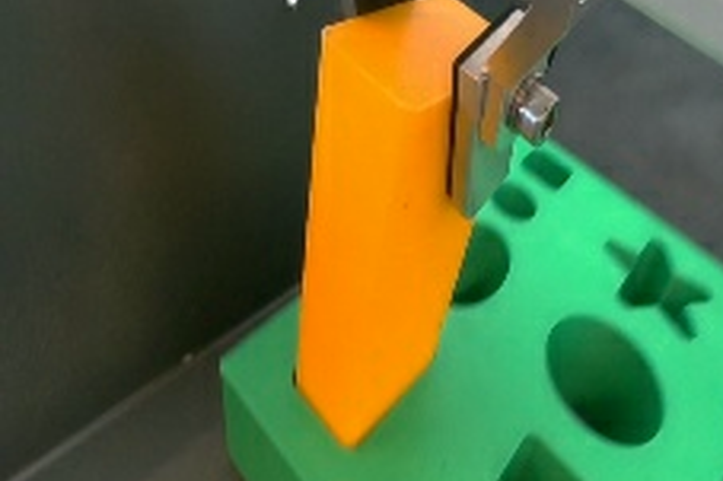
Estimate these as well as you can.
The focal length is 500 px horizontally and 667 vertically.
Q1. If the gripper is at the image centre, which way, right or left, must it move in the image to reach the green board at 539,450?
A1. right

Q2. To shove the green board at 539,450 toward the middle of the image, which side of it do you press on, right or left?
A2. right

